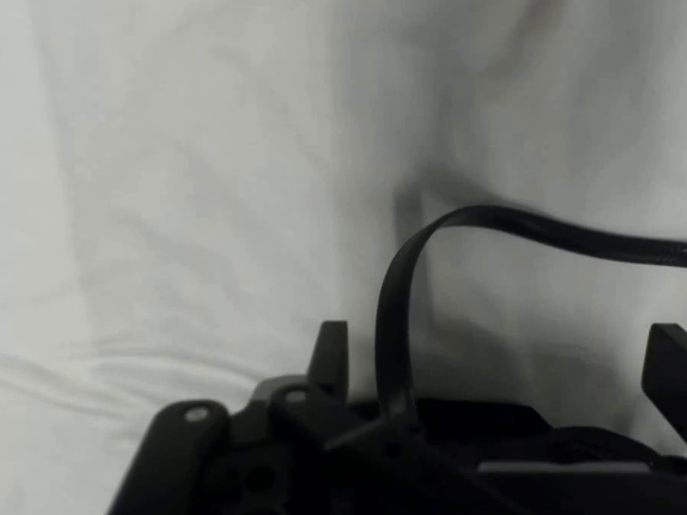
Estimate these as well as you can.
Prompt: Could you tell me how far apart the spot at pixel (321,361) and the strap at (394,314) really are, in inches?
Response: About 3.9 inches apart.

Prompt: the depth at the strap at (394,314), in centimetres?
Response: I'd estimate 23.0 centimetres.

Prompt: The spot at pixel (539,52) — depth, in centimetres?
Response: About 27.5 centimetres from the camera.

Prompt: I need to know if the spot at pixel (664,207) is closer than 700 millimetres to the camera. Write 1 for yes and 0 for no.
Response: 1

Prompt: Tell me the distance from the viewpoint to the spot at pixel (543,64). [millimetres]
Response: Somewhere near 277 millimetres.

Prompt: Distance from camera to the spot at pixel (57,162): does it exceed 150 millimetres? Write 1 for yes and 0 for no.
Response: 1

